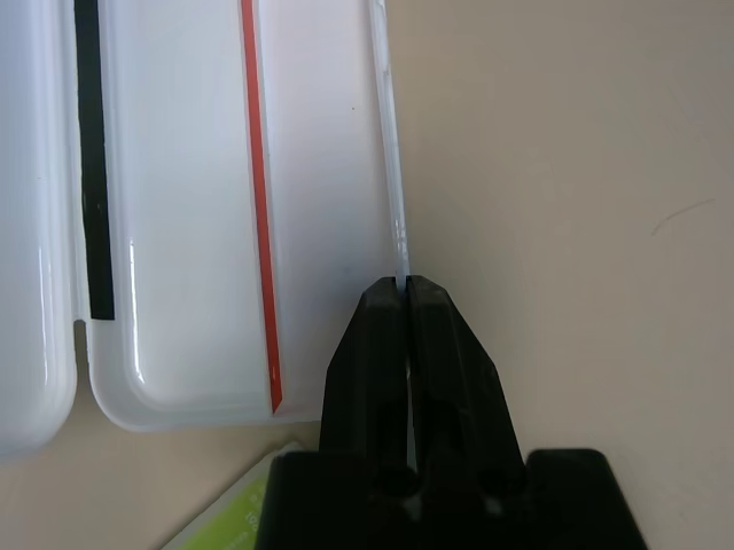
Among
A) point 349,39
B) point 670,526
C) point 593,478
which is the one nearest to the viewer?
point 593,478

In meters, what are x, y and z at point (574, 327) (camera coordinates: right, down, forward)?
(0.053, 0.012, 0.115)

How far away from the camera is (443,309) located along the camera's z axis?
0.304 feet

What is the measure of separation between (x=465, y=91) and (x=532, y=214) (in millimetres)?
41

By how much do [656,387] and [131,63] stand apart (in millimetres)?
167

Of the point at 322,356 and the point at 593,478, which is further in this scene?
the point at 322,356

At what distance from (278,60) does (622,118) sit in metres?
0.10

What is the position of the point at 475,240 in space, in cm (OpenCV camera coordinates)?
(2.9, -1.0, 12.3)

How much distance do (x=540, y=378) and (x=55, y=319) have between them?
131 millimetres

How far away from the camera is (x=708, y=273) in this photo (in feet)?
0.36

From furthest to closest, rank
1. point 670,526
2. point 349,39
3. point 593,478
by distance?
point 349,39 → point 670,526 → point 593,478

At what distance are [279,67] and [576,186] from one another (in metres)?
0.09

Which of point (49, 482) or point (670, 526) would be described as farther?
point (49, 482)

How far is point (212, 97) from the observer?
0.13 meters

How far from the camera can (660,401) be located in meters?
0.11

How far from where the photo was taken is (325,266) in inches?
4.83

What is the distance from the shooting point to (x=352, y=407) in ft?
0.24

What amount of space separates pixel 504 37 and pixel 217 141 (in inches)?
3.44

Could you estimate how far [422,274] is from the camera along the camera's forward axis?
0.12 m

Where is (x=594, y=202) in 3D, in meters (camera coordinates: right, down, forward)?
(0.060, -0.020, 0.119)

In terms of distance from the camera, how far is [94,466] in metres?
0.14

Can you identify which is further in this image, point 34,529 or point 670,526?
point 34,529

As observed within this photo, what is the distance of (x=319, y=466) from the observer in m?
0.06
